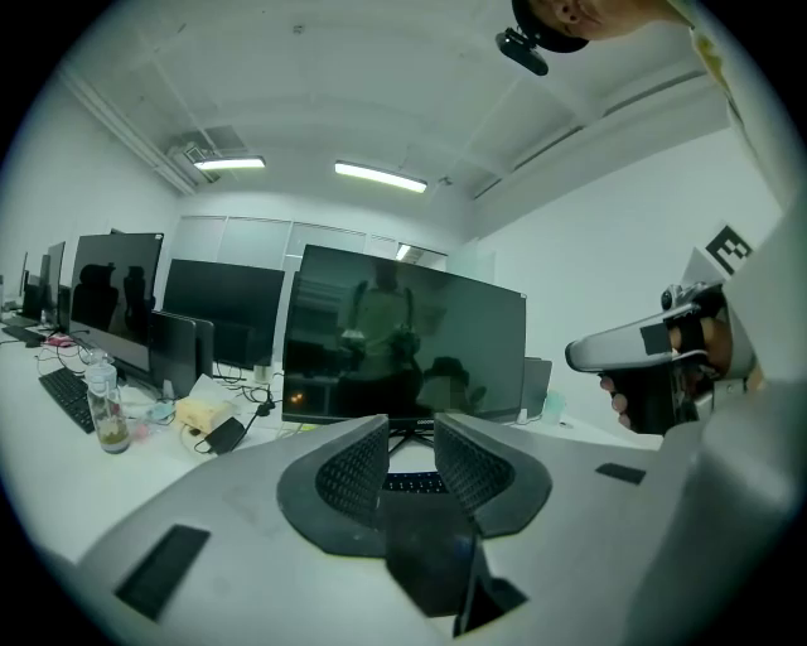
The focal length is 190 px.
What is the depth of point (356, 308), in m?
0.376
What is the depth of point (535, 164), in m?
1.788
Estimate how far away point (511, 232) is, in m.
2.158
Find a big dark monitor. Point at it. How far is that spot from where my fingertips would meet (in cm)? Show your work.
Where the fingertips would meet: at (420, 408), depth ≈ 11.0 cm
Big dark monitor: at (401, 342), depth ≈ 39.8 cm
Ahead = object depth - fingertip depth = 39.8 - 11.0 = 28.8 cm
Right of the fingertips ≈ -2.0 cm
Down from the fingertips ≈ -0.9 cm
Straight-line distance = sqrt(ahead^2 + right^2 + down^2) = sqrt(28.8^2 + (-2.0)^2 + (-0.9)^2) = 28.9 cm
